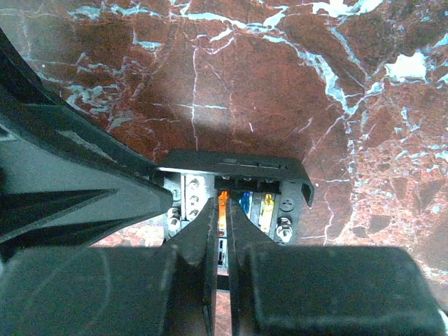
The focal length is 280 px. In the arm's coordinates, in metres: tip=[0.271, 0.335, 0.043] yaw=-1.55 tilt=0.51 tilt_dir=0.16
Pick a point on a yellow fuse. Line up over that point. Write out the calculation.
Yellow fuse: pixel (264, 220)
Spot straight below the gripper: (215, 203)
Offset right in the picture ≈ 0.028 m
Offset up in the picture ≈ -0.012 m
Picture right, in the arm's axes = (cos(yaw), sin(yaw)) = (cos(-1.55), sin(-1.55)) = (0.021, -1.000)
Picture up, in the arm's axes = (-sin(yaw), cos(yaw)) = (1.000, 0.021)
Move = offset right * picture right + offset up * picture up = 0.028 * (0.021, -1.000) + (-0.012) * (1.000, 0.021) = (-0.011, -0.028) m
New position = tip + move = (0.271, 0.335) + (-0.011, -0.028) = (0.260, 0.307) m
Distance to move = sqrt((-0.011)^2 + (-0.028)^2) = 0.030 m
Lined up before the move (within 0.02 m)? 0.030 >= 0.02, so no
